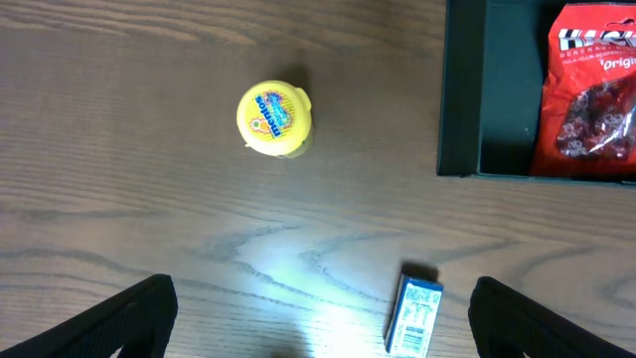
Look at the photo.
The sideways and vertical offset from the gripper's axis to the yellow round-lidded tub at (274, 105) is 33 millimetres left and 16 millimetres up.
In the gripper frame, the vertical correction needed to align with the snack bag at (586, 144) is 26 millimetres down.
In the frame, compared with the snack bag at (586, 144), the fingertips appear lower.
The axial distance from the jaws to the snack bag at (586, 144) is 199 millimetres.
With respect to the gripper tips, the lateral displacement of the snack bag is 239 millimetres right.
